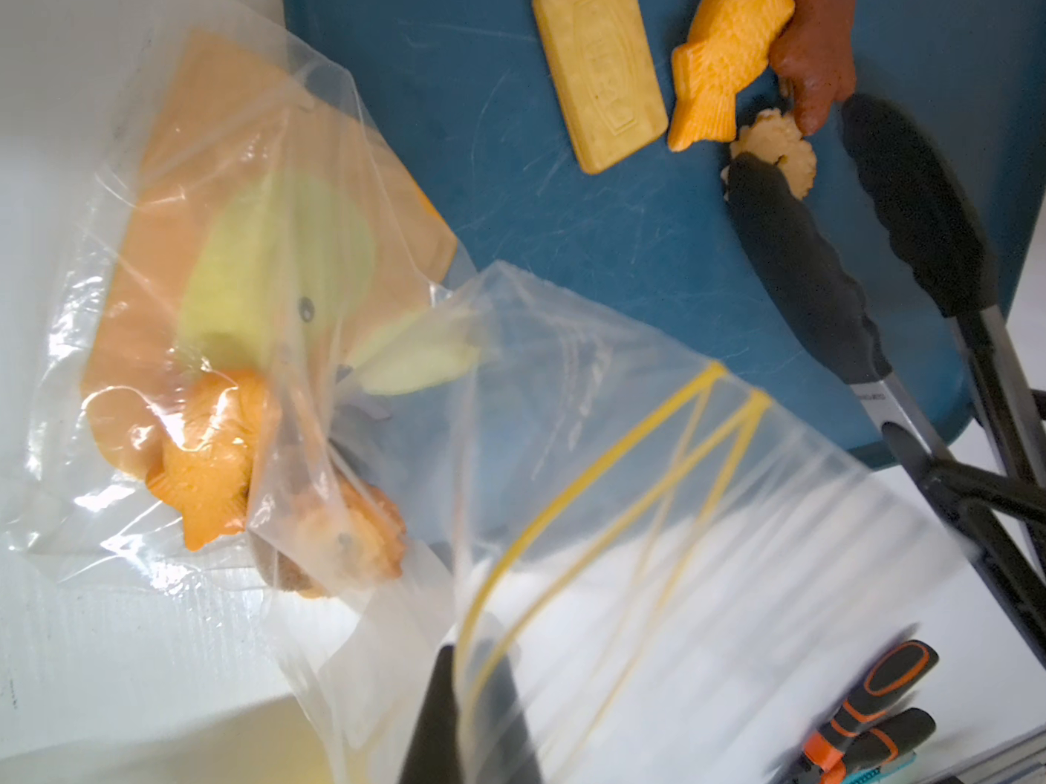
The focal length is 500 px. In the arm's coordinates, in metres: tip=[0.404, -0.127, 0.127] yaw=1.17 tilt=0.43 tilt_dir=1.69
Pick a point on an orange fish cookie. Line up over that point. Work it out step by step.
Orange fish cookie: at (744, 9)
Going straight down, the gripper lands at: (370, 460)
Error right in the picture ≈ 0.136 m
Error up in the picture ≈ 0.149 m
Picture right, in the arm's axes = (cos(yaw), sin(yaw)) = (cos(1.17), sin(1.17)) = (0.390, 0.921)
Picture up, in the arm's axes = (-sin(yaw), cos(yaw)) = (-0.921, 0.390)
Move = error right · picture right + error up · picture up = 0.136 · (0.390, 0.921) + 0.149 · (-0.921, 0.390) = (-0.084, 0.183) m
Target = tip + move = (0.404, -0.127) + (-0.084, 0.183) = (0.320, 0.056) m
Length of the move = √((-0.084)² + 0.183²) = 0.201 m
Lined up to begin with (within 0.02 m)? 0.201 ≥ 0.02, so no
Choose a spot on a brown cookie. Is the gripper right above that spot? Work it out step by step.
Brown cookie: at (813, 64)
Going straight down, the gripper lands at: (370, 460)
Error right in the picture ≈ 0.169 m
Error up in the picture ≈ 0.135 m
Picture right, in the arm's axes = (cos(yaw), sin(yaw)) = (cos(1.17), sin(1.17)) = (0.390, 0.921)
Picture up, in the arm's axes = (-sin(yaw), cos(yaw)) = (-0.921, 0.390)
Move = error right · picture right + error up · picture up = 0.169 · (0.390, 0.921) + 0.135 · (-0.921, 0.390) = (-0.058, 0.208) m
Target = tip + move = (0.404, -0.127) + (-0.058, 0.208) = (0.346, 0.081) m
Length of the move = √((-0.058)² + 0.208²) = 0.216 m
Lined up (within 0.02 m)? 0.216 ≥ 0.02, so no
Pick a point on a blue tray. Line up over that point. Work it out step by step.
Blue tray: at (972, 18)
Going straight down, the gripper lands at: (370, 460)
Error right in the picture ≈ 0.278 m
Error up in the picture ≈ 0.166 m
Picture right, in the arm's axes = (cos(yaw), sin(yaw)) = (cos(1.17), sin(1.17)) = (0.390, 0.921)
Picture up, in the arm's axes = (-sin(yaw), cos(yaw)) = (-0.921, 0.390)
Move = error right · picture right + error up · picture up = 0.278 · (0.390, 0.921) + 0.166 · (-0.921, 0.390) = (-0.044, 0.321) m
Target = tip + move = (0.404, -0.127) + (-0.044, 0.321) = (0.360, 0.194) m
Length of the move = √((-0.044)² + 0.321²) = 0.324 m
Lined up to begin with (within 0.02 m)? 0.324 ≥ 0.02, so no
